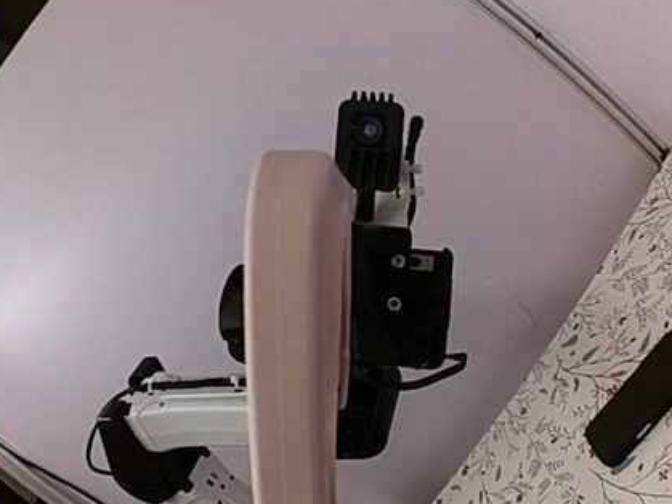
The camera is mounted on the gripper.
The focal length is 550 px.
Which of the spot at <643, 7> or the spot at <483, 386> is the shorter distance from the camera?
spot at <643, 7>
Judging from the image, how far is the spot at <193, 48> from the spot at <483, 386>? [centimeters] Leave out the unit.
66.7
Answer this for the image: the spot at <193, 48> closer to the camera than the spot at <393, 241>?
no
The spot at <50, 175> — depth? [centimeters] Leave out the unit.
73.7
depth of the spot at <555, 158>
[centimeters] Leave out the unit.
79.8
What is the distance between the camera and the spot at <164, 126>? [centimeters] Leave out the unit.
75.0
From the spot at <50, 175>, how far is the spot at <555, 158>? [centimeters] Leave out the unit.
76.8
